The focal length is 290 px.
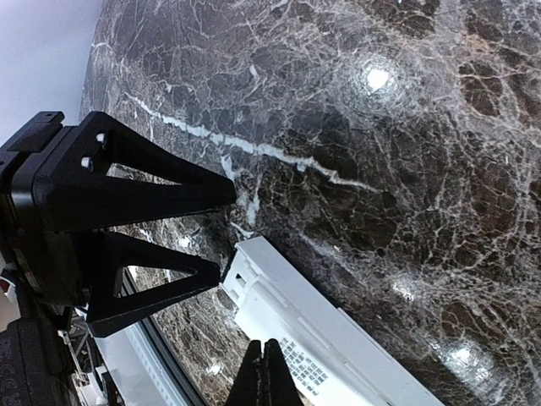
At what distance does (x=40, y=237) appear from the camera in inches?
3.22

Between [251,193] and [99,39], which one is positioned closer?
[251,193]

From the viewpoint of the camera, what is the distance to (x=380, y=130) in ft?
0.327

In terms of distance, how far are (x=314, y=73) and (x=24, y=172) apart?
0.391ft

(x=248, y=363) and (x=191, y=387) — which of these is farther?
(x=191, y=387)

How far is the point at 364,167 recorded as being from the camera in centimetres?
10.6

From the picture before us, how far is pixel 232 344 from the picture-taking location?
181 millimetres

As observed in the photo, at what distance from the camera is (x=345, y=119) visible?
0.110 metres

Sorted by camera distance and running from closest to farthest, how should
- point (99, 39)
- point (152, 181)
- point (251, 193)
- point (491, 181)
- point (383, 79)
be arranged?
point (491, 181)
point (383, 79)
point (251, 193)
point (152, 181)
point (99, 39)

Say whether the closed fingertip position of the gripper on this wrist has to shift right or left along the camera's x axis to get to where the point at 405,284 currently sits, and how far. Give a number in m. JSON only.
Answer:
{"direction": "right", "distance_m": 0.054}

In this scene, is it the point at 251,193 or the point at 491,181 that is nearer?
the point at 491,181

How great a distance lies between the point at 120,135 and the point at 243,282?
87mm

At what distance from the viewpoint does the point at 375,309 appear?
10.8 cm

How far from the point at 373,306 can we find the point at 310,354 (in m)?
0.033

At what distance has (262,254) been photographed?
5.05 inches

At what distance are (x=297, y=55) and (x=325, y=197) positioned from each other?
0.067m

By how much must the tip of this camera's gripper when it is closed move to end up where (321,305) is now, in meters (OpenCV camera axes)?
(0.024, -0.009, 0.021)

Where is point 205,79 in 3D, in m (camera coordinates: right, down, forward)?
(-0.036, -0.078, 0.170)

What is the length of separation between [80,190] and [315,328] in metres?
0.098

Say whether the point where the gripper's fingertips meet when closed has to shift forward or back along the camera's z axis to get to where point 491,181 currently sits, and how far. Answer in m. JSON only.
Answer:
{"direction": "back", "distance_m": 0.020}

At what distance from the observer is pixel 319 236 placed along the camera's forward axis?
0.124 meters

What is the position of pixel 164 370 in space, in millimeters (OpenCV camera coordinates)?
(-113, 191, 283)

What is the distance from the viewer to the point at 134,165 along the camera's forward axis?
0.126 metres

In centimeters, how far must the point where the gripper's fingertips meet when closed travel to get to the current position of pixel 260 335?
2.1

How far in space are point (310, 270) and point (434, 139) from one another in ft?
0.255

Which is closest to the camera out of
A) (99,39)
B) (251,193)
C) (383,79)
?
(383,79)

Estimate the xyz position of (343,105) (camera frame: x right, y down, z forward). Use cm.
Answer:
(3.3, -4.0, 10.9)
